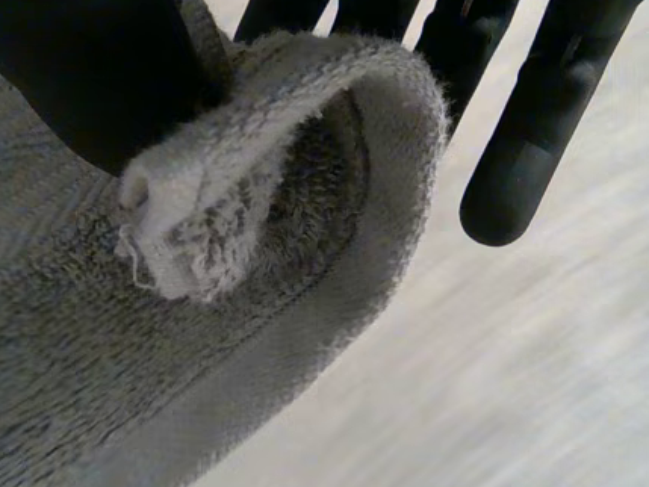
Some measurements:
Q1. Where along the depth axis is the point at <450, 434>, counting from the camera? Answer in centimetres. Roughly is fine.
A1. The point at <450, 434> sits about 59 centimetres away.

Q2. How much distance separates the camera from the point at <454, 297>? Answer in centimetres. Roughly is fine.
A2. Estimated at 58 centimetres.

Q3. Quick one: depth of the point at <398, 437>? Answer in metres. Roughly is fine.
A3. About 0.57 metres.

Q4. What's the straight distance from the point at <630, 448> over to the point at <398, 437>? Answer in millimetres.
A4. About 268 millimetres apart.

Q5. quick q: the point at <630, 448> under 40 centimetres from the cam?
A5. no

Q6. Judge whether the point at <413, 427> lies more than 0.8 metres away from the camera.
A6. no

